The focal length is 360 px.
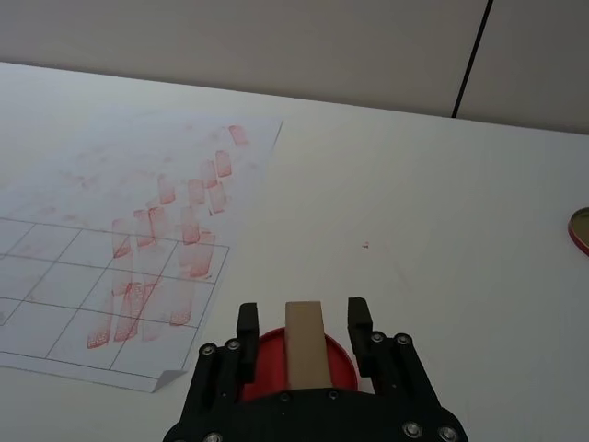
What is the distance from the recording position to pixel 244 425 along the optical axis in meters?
0.101

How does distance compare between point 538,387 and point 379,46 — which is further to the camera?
point 379,46

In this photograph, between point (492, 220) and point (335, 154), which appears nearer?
point (492, 220)

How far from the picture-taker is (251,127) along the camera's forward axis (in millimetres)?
380

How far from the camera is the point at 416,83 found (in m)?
0.399

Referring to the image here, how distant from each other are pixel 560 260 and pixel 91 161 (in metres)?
0.405

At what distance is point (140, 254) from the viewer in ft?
0.867

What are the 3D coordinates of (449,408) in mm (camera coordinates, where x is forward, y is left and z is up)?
(192, -84, -100)

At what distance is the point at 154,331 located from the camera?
0.727ft

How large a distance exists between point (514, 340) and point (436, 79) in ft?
0.934

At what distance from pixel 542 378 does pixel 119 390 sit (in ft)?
0.779

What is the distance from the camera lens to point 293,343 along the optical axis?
151 millimetres

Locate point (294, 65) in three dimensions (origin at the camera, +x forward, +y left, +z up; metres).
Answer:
(0.418, -0.002, 0.180)

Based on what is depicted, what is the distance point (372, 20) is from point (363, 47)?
0.027 meters

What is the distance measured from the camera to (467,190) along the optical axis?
1.038 feet

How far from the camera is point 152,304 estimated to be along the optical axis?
235 millimetres

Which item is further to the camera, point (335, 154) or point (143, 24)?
point (143, 24)

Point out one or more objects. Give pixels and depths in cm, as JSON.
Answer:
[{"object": "stamp", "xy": [304, 342], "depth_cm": 15.2}]
